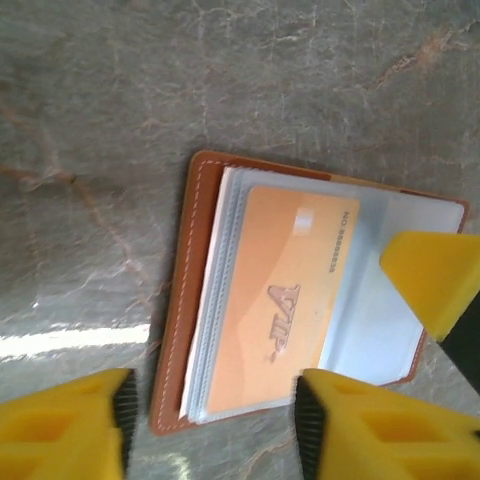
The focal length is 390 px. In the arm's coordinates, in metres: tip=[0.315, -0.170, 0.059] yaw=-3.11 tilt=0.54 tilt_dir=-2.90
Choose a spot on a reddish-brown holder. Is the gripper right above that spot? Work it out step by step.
Reddish-brown holder: at (178, 300)
Spot straight below the gripper: (143, 303)
Error right in the image ≈ 0.010 m
Error up in the image ≈ 0.001 m
Image right, in the arm's axes = (cos(yaw), sin(yaw)) = (cos(-3.11), sin(-3.11)) = (-1.000, -0.032)
Image up, in the arm's axes = (-sin(yaw), cos(yaw)) = (0.032, -1.000)
Move = error right × image right + error up × image up = 0.010 × (-1.000, -0.032) + 0.001 × (0.032, -1.000) = (-0.010, -0.001) m
Goal = tip + move = (0.315, -0.170) + (-0.010, -0.001) = (0.305, -0.171) m
Distance to move = √((-0.010)² + (-0.001)²) = 0.010 m
Lined up (within 0.02 m)? 0.010 < 0.02, so yes
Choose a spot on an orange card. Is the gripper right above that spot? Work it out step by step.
Orange card: at (280, 290)
Spot straight below the gripper: (143, 303)
Error right in the image ≈ 0.049 m
Error up in the image ≈ -0.005 m (measured parallel to the ground, though from here the point appears above the landing spot)
Image right, in the arm's axes = (cos(yaw), sin(yaw)) = (cos(-3.11), sin(-3.11)) = (-1.000, -0.032)
Image up, in the arm's axes = (-sin(yaw), cos(yaw)) = (0.032, -1.000)
Move = error right × image right + error up × image up = 0.049 × (-1.000, -0.032) + (-0.005) × (0.032, -1.000) = (-0.049, 0.003) m
Goal = tip + move = (0.315, -0.170) + (-0.049, 0.003) = (0.266, -0.167) m
Distance to move = √((-0.049)² + 0.003²) = 0.049 m
Lined up (within 0.02 m)? 0.049 ≥ 0.02, so no
